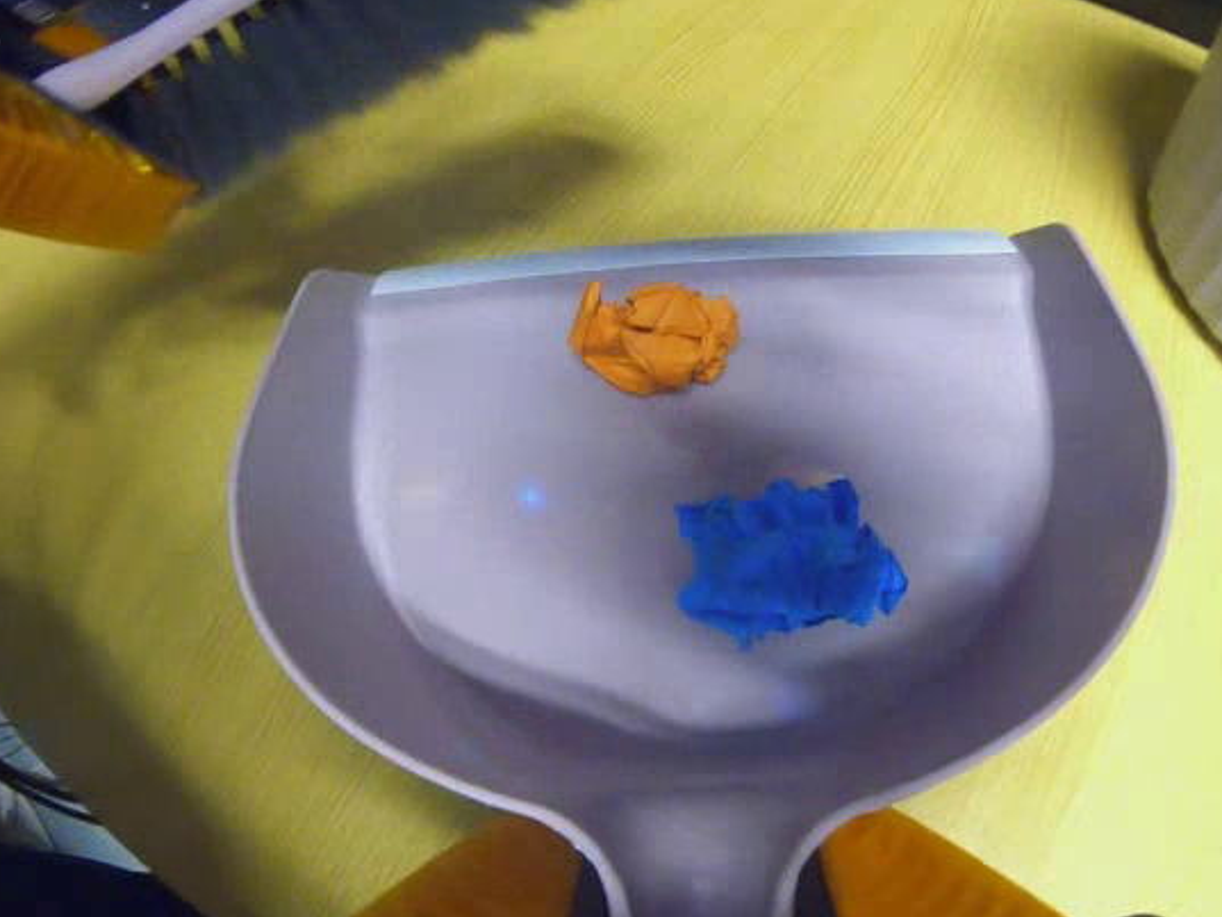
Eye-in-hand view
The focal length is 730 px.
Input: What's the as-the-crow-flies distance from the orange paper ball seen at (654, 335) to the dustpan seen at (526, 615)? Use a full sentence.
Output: Taking depth into account, the orange paper ball seen at (654, 335) and the dustpan seen at (526, 615) are 0.080 m apart.
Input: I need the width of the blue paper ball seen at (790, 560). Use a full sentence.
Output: The width of the blue paper ball seen at (790, 560) is 0.044 m.
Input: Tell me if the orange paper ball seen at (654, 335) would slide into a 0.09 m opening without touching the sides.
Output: yes
